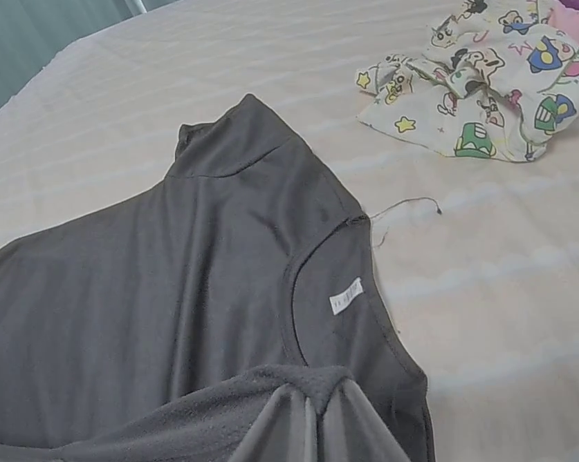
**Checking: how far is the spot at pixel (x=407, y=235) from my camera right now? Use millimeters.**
309 mm

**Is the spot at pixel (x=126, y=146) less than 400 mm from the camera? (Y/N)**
N

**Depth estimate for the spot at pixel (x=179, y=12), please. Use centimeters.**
99.5 cm

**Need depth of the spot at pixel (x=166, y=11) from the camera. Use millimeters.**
1059 mm

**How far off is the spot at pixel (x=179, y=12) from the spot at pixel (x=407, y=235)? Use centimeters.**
108.0 cm

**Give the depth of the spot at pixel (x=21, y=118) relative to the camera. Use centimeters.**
84.8 cm

